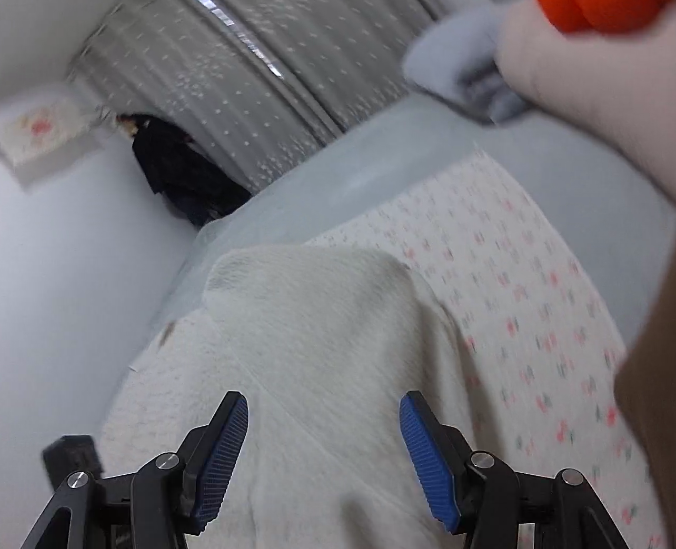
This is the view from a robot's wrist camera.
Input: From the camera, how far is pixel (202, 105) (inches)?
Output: about 83.6 inches
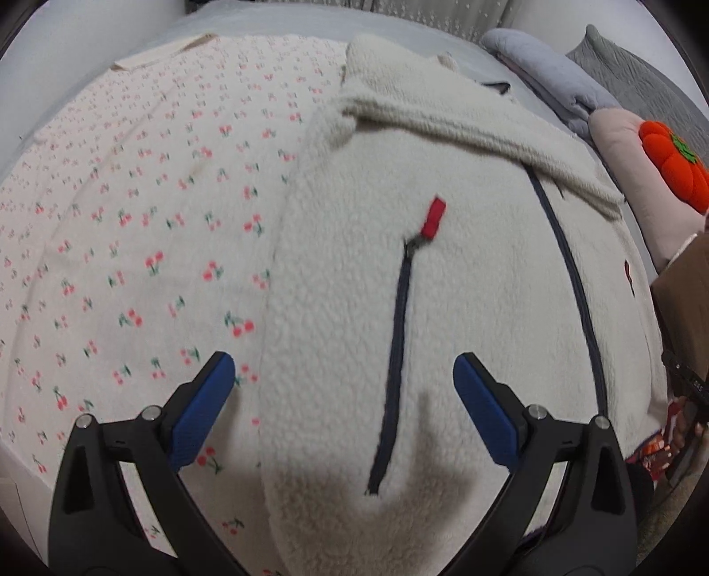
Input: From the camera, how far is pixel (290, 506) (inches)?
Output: about 3.9 inches
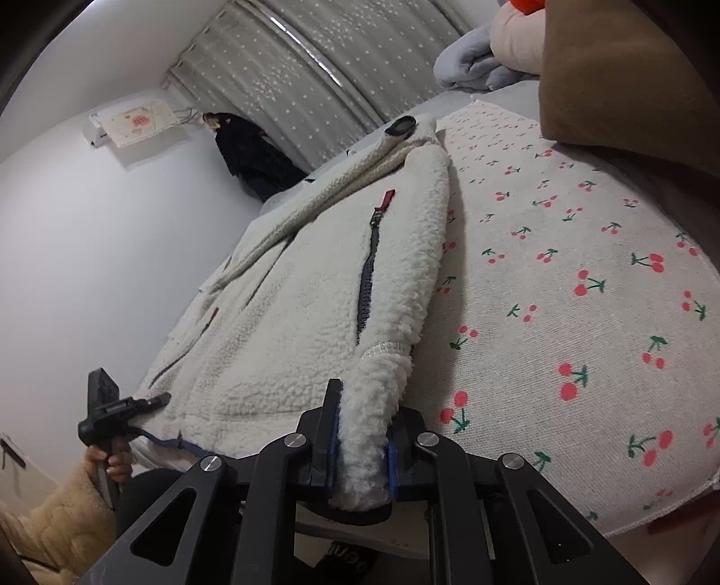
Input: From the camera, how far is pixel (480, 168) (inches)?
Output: about 8.7 inches
